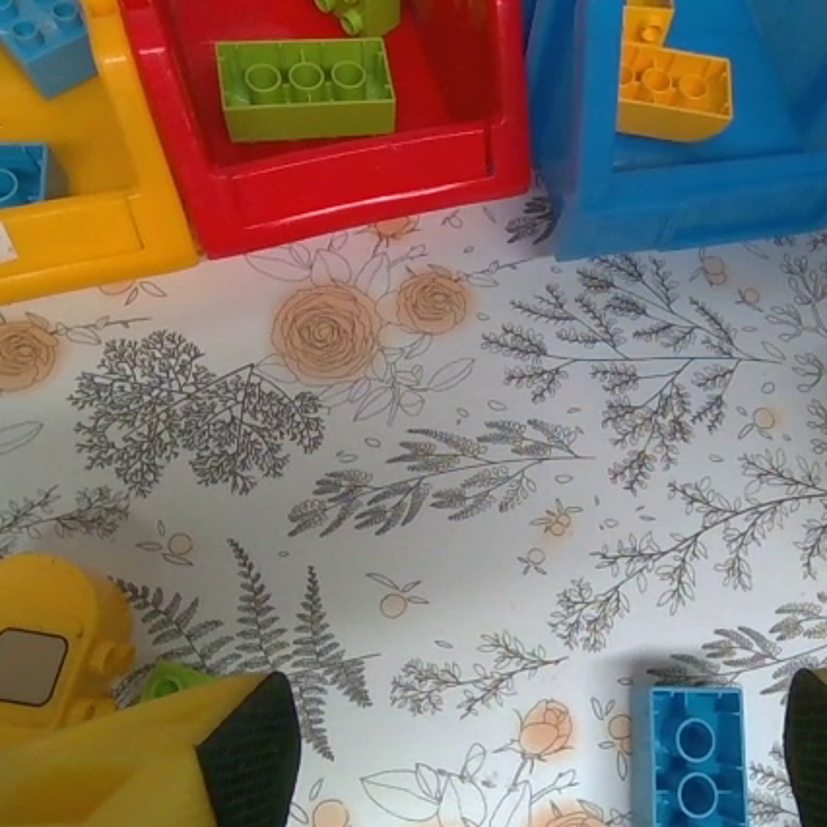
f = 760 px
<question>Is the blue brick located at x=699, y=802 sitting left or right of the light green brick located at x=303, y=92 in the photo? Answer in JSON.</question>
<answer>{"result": "right"}</answer>
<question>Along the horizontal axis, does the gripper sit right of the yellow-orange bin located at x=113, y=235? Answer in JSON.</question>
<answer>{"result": true}</answer>
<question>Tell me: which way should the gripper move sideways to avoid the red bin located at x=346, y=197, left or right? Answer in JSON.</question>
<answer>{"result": "right"}</answer>
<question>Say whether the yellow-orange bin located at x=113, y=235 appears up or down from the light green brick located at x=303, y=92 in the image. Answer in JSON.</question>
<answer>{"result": "down"}</answer>
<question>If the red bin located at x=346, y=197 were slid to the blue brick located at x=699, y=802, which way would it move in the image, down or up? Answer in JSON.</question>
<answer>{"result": "down"}</answer>
